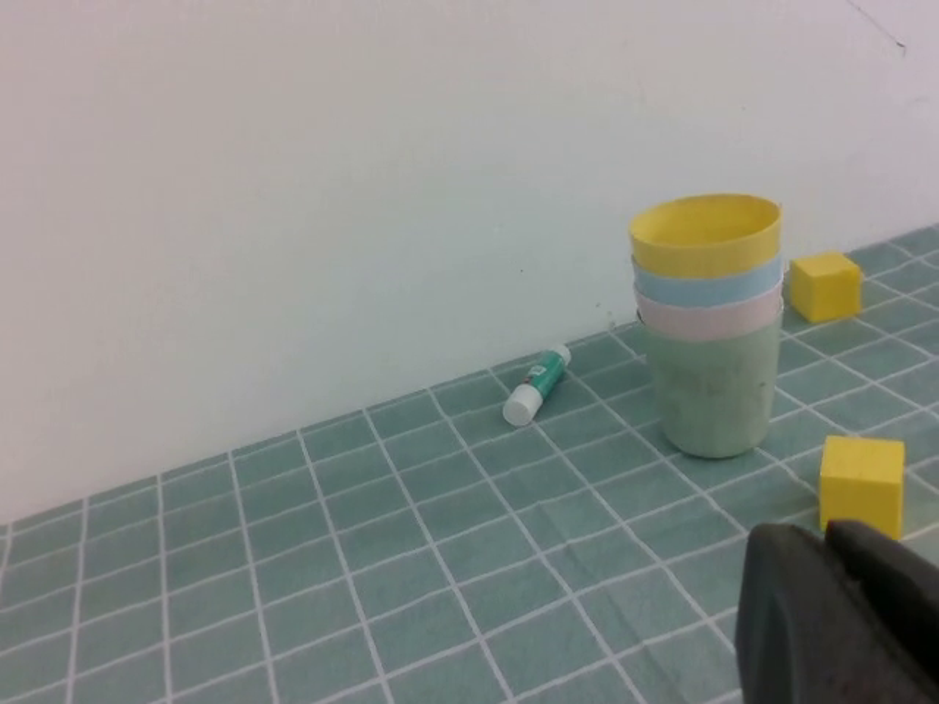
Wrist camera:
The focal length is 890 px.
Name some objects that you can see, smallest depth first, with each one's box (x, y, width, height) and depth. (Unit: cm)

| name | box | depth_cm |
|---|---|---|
| yellow cube | [819, 436, 86, 102] | 42.1 |
| stacked plastic cups | [629, 195, 154, 263] | 44.8 |
| green and white tube | [503, 345, 68, 82] | 60.3 |
| yellow cube | [789, 252, 74, 71] | 62.9 |

